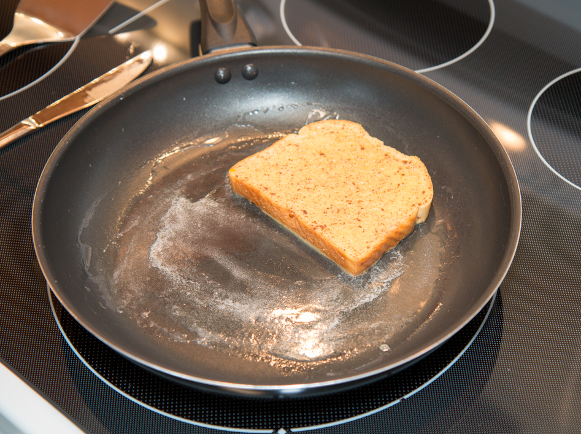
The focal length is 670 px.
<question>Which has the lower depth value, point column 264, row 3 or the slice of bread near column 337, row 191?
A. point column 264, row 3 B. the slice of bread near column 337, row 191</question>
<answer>B</answer>
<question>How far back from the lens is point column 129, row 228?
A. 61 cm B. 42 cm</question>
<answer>B</answer>
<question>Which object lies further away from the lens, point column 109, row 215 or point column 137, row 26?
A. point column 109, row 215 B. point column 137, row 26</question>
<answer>B</answer>
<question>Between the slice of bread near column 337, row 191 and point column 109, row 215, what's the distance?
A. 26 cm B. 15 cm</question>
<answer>B</answer>
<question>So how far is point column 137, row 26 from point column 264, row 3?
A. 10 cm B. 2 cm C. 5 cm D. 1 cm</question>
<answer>A</answer>
